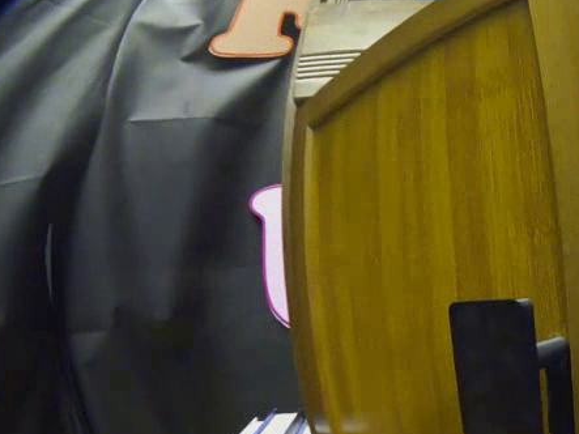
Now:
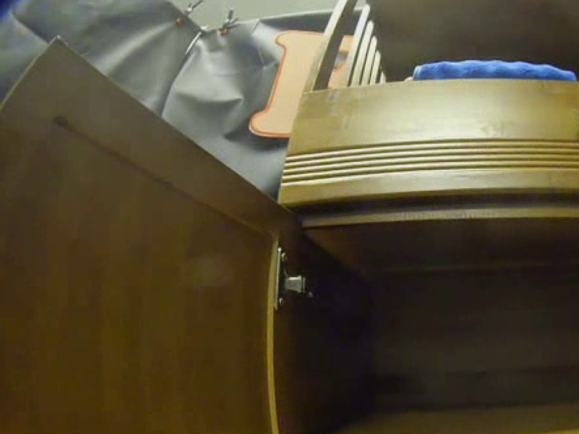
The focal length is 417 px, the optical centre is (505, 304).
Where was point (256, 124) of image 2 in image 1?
[217, 46]
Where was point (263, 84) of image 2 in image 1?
[225, 9]
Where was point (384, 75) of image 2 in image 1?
out of view
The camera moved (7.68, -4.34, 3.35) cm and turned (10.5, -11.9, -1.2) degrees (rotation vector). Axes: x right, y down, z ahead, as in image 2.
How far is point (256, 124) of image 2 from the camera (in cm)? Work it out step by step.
Match in image 1: (217, 46)
Lens distortion: too large to triangulate
Estimated depth ~ 60.1 cm
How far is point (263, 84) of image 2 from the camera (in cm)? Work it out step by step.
Match in image 1: (225, 9)
Lens distortion: too large to triangulate
Estimated depth ~ 61.0 cm
